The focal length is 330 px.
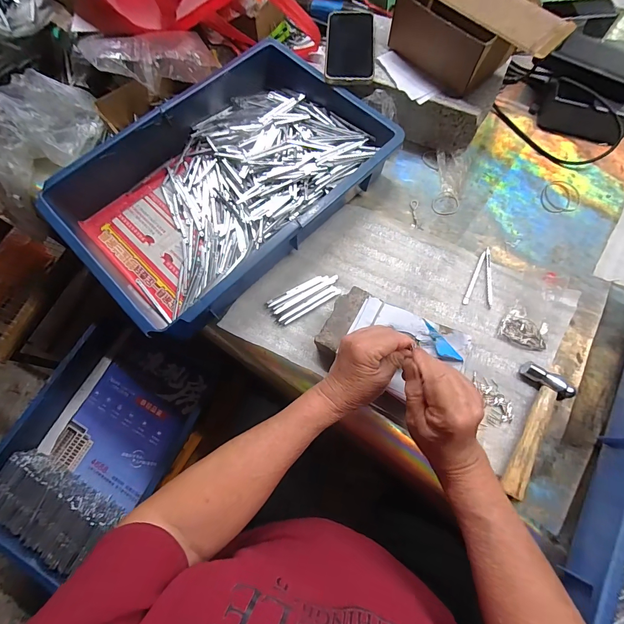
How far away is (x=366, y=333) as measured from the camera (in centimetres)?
32.9

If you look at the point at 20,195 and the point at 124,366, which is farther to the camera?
the point at 124,366

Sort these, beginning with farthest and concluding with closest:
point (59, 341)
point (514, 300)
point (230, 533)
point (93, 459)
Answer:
1. point (59, 341)
2. point (93, 459)
3. point (514, 300)
4. point (230, 533)

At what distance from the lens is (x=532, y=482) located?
1.235ft

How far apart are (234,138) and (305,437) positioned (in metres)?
0.444

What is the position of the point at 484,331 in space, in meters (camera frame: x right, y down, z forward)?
(0.229, 0.026, 0.432)

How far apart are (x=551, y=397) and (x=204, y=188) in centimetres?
55.1

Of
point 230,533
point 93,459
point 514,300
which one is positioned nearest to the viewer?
point 230,533

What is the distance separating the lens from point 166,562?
237mm

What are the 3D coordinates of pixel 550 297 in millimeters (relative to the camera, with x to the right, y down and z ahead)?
(305, -18, 417)

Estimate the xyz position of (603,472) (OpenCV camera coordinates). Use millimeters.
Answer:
(319, 176, 356)

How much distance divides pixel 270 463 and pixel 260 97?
53.5cm

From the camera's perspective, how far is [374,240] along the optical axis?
477mm

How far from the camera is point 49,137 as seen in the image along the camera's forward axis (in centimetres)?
50.6

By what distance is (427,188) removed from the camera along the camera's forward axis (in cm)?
50.6

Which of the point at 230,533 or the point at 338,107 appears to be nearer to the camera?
the point at 230,533

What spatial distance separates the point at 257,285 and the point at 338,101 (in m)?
0.300

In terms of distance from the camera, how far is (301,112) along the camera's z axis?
50.9cm

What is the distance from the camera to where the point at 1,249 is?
3.021ft

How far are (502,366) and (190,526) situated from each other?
0.392 meters

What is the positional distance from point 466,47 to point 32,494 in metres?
0.940

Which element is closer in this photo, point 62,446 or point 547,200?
point 547,200

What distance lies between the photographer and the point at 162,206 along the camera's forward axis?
0.492m
